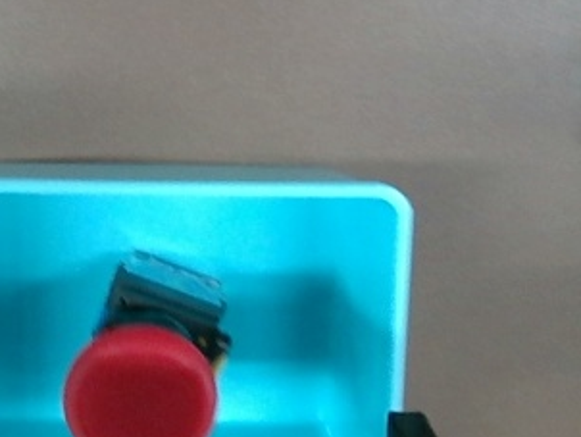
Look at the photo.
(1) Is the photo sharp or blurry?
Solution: The photo is somewhat blurry, with soft edges and little fine detail.
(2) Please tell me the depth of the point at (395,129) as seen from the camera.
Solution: around 0.257 meters
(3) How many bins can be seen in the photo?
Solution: One bin
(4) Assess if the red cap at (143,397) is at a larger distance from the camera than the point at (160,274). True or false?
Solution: false
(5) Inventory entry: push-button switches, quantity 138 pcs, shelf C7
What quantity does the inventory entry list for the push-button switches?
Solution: The entry lists a quantity of 138 pcs.
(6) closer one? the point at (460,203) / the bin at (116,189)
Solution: the bin at (116,189)
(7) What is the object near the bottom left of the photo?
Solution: It is a round red push button with a dark body behind it.
